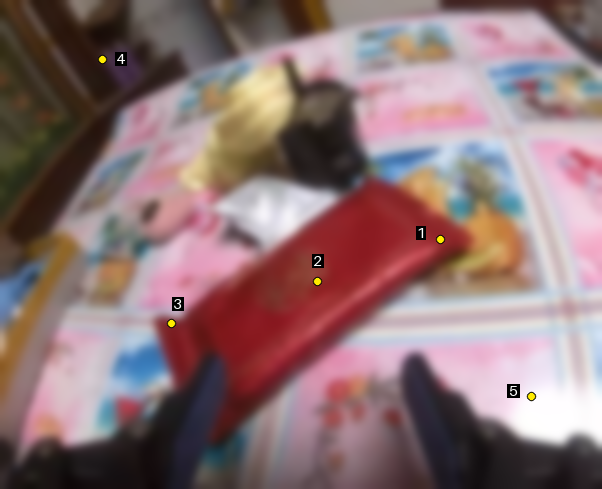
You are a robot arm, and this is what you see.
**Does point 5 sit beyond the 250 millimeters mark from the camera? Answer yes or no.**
No

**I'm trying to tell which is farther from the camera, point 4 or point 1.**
Point 4

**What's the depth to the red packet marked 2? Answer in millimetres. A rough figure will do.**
Approx. 166 millimeters

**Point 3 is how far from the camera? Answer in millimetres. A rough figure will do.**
Approx. 190 millimeters

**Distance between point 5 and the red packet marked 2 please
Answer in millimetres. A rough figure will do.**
Approx. 113 millimeters

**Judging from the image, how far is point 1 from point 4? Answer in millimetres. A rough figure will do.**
Approx. 1656 millimeters

